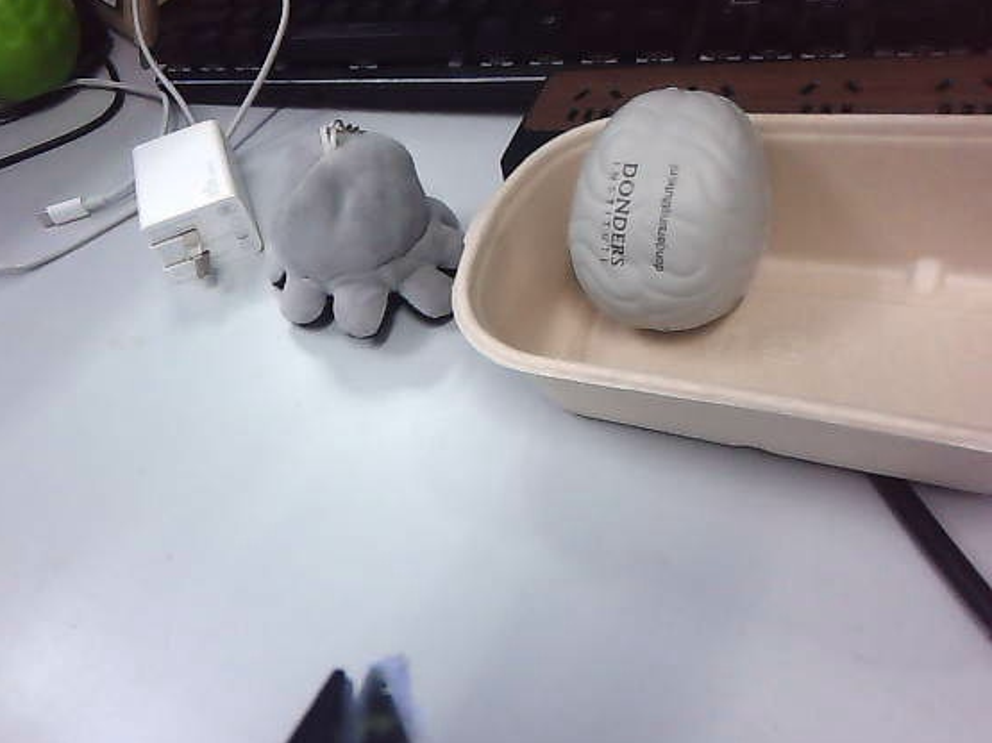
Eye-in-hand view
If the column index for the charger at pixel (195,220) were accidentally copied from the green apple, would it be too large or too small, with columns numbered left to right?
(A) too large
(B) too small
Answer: (B)
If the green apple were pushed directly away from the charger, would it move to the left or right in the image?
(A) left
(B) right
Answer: (A)
